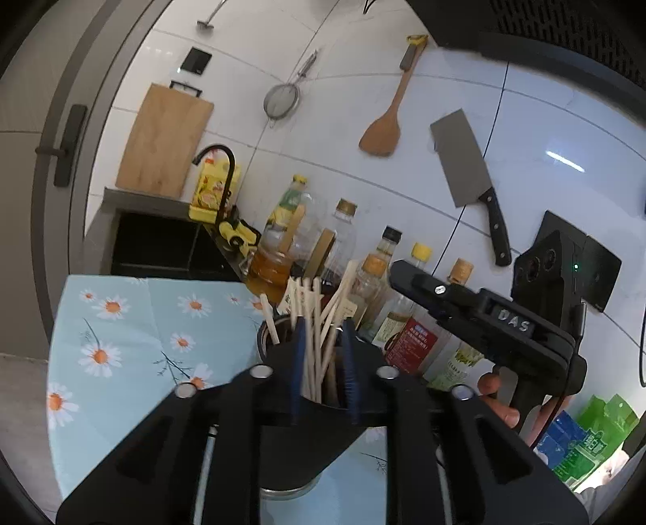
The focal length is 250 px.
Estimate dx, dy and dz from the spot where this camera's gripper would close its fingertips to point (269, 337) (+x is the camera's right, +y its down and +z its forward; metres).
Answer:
(-0.036, 0.016, 0.033)

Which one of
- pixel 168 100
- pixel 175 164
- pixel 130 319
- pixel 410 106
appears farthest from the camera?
pixel 175 164

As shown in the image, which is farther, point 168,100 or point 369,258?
point 168,100

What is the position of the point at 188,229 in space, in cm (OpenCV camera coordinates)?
(-46.2, -11.3, 76.4)

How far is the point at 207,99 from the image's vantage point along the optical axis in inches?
25.73

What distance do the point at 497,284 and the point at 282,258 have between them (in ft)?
1.299

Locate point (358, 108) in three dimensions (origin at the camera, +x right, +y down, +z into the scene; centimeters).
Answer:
(9.0, -38.8, 53.7)

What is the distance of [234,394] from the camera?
6.7 cm

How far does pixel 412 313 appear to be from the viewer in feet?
1.209

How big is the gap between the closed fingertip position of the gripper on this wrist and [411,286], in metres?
0.076

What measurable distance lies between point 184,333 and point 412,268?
0.323m

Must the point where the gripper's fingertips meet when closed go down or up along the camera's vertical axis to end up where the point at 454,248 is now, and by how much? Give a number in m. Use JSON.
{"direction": "up", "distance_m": 0.058}

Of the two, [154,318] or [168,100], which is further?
[168,100]

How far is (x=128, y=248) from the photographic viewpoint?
25.00 inches

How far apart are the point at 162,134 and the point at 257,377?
857 millimetres

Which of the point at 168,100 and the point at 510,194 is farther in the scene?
the point at 168,100

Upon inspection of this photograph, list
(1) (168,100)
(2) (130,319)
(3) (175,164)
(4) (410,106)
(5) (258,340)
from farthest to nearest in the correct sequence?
(3) (175,164), (1) (168,100), (4) (410,106), (2) (130,319), (5) (258,340)

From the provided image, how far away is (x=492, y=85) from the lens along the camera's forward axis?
1.006 feet

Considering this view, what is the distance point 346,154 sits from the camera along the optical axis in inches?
21.91

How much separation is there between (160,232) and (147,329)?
1.790 feet

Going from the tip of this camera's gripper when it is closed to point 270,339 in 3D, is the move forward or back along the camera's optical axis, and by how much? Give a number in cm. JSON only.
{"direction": "forward", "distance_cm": 3.2}

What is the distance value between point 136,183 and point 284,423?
876 mm

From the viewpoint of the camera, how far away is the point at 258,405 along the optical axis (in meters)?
0.067

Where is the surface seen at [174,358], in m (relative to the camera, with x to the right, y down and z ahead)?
(-0.195, 0.126, 0.268)

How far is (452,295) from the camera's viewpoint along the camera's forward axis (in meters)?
0.147

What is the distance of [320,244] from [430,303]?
26.3 cm

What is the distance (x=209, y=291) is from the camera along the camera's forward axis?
1.473ft
